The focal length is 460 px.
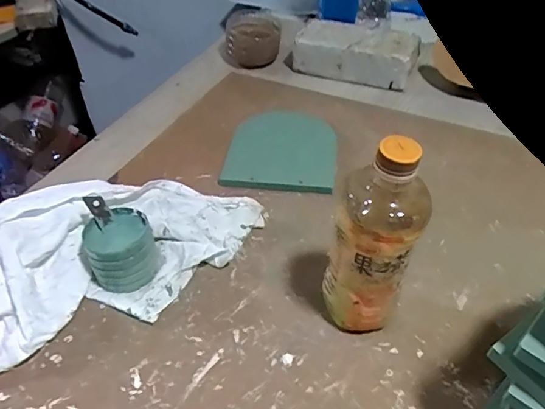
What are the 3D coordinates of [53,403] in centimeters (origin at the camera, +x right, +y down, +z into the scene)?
(-19.0, 17.2, 39.8)

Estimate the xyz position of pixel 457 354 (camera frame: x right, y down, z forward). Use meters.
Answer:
(0.175, 0.141, 0.433)

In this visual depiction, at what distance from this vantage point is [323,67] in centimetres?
81.0

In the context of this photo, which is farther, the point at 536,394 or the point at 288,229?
the point at 288,229

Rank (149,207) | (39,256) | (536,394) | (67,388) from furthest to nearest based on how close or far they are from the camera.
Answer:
(149,207), (39,256), (67,388), (536,394)

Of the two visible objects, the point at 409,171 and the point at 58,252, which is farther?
the point at 58,252

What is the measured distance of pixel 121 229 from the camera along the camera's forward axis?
0.480 meters

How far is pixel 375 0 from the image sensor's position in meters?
0.957

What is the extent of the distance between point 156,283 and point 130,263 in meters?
0.044

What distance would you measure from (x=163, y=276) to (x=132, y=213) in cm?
7.4

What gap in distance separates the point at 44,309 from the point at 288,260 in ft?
0.826

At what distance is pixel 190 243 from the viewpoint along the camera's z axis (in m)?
0.506

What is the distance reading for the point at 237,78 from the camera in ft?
2.598

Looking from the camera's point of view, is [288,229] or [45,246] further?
[288,229]

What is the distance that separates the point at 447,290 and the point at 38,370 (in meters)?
0.411

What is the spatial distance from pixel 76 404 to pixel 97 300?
107mm

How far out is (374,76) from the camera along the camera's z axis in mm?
792

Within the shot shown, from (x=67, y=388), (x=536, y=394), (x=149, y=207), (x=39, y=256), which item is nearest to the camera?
(x=536, y=394)

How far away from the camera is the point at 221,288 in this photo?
48.4 cm

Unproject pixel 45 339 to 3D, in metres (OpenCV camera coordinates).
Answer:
(-0.212, 0.127, 0.429)

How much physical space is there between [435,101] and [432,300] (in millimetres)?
434

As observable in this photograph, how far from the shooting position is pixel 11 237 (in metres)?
0.463

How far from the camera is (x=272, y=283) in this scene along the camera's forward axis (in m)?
0.491
